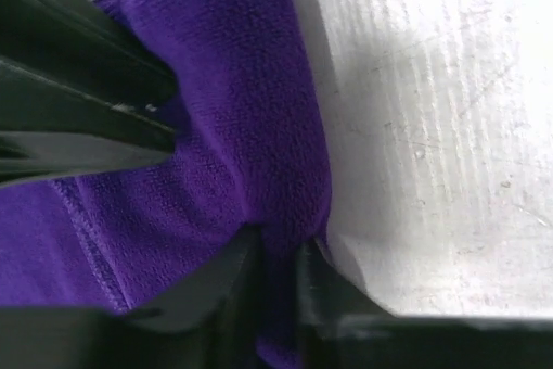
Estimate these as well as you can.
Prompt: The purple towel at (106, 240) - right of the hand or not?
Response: nope

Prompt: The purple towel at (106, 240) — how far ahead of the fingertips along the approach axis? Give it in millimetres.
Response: about 8 millimetres

